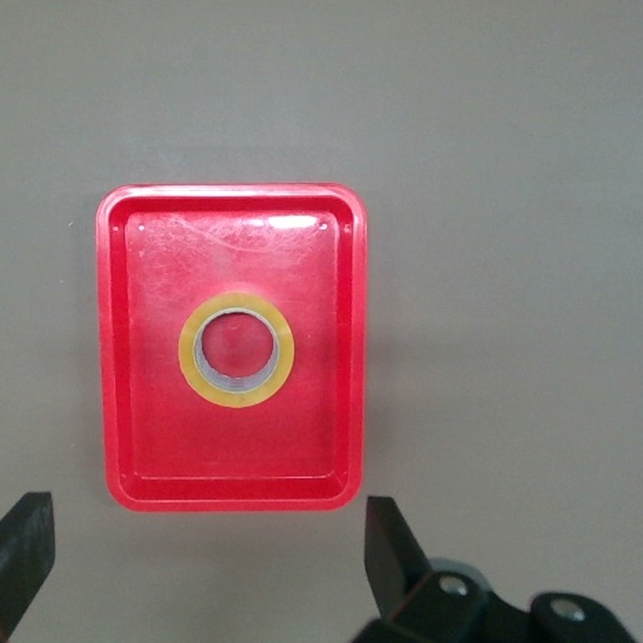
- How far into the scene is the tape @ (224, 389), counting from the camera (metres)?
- Approximately 0.520 m
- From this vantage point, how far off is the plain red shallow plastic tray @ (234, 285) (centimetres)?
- Approximately 55.4 cm
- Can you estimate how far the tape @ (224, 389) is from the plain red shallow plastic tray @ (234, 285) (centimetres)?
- Approximately 11.0 cm
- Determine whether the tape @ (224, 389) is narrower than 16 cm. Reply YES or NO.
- YES
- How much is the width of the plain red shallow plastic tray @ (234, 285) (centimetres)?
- Approximately 26.2 cm
